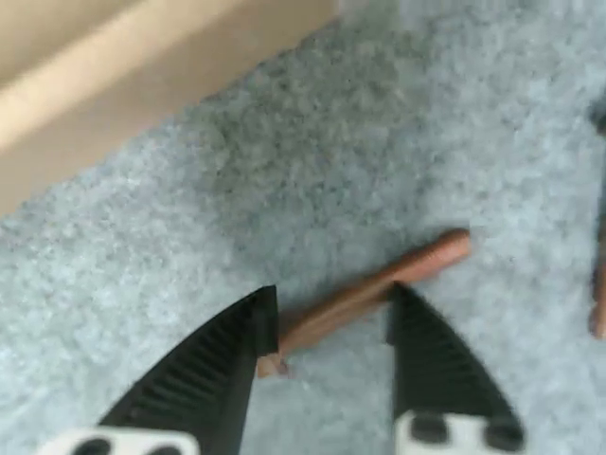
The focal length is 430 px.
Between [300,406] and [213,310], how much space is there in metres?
0.04

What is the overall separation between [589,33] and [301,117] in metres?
0.08

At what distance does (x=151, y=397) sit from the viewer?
85 millimetres

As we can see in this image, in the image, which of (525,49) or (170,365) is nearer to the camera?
(170,365)

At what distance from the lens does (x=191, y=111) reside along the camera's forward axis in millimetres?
117

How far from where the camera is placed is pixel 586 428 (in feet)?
0.49

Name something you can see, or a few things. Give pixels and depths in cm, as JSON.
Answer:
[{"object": "copper bolt", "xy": [418, 266], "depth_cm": 12.6}]

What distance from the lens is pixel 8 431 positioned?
0.14 metres

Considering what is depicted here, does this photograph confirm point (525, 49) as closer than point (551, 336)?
Yes

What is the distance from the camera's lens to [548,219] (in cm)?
12.8

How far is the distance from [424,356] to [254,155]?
0.07 m

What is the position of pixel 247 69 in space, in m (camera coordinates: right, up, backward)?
(-0.014, 0.042, -0.114)

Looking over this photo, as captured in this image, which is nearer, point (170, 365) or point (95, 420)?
point (170, 365)

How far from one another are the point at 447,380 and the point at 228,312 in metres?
0.06

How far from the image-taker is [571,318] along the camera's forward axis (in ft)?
0.45

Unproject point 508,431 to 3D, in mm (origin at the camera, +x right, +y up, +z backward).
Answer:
(34, -34, -71)

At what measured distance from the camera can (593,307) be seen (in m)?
0.14

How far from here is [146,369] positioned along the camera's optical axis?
13.9 cm
